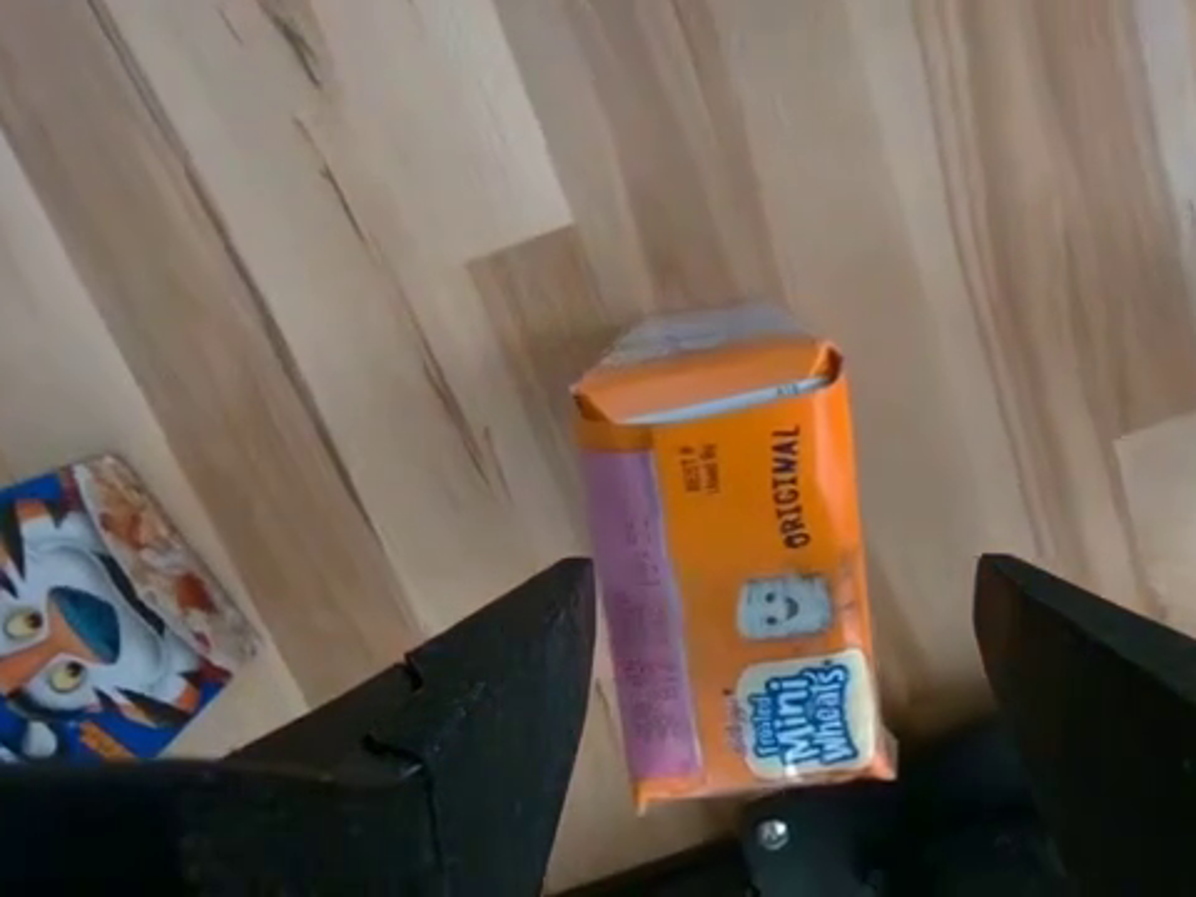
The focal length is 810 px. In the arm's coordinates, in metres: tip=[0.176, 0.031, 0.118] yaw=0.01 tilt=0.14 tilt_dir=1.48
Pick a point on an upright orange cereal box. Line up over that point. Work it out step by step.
Upright orange cereal box: pixel (728, 586)
Going straight down, the gripper lands at: (790, 563)
Error right in the image ≈ -0.009 m
Error up in the image ≈ -0.003 m
Image right, in the arm's axes = (cos(yaw), sin(yaw)) = (cos(0.01), sin(0.01)) = (1.000, 0.010)
Image up, in the arm's axes = (-sin(yaw), cos(yaw)) = (-0.010, 1.000)
Move = error right * image right + error up * image up = -0.009 * (1.000, 0.010) + (-0.003) * (-0.010, 1.000) = (-0.009, -0.003) m
Target = tip + move = (0.176, 0.031) + (-0.009, -0.003) = (0.167, 0.028) m
Distance to move = sqrt((-0.009)^2 + (-0.003)^2) = 0.009 m
Already lined up (within 0.02 m)? 0.009 < 0.02, so yes
